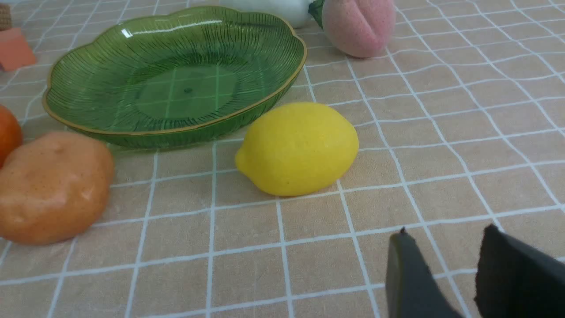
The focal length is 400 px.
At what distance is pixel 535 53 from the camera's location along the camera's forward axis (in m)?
0.42

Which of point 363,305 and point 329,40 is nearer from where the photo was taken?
point 363,305

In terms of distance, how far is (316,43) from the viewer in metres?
0.48

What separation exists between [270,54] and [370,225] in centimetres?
24.3

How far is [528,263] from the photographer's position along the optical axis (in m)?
0.09

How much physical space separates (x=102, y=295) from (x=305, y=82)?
271mm

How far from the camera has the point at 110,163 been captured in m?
0.29

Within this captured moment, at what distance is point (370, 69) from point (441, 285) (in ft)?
0.85

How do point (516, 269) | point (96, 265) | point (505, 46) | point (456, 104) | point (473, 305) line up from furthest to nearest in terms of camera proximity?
point (505, 46) > point (456, 104) > point (96, 265) > point (473, 305) > point (516, 269)

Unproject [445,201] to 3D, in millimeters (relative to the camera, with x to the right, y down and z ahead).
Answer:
(109, 25, 284)

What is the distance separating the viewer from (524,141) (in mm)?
323

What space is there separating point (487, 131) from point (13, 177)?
0.35 meters

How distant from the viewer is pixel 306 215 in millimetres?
284

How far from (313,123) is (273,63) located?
0.595 ft

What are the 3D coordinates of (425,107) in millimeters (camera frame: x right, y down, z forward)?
(124, -53, 369)

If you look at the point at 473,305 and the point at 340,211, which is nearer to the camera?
the point at 473,305

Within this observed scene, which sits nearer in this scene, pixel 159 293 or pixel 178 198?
pixel 159 293

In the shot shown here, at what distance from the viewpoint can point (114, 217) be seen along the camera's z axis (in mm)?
296

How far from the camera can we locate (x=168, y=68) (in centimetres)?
45.5

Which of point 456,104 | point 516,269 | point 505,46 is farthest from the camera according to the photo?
point 505,46

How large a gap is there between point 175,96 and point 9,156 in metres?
0.17

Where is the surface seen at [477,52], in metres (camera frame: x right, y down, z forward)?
(0.201, -0.122, 0.434)

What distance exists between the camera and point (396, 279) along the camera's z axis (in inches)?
3.59
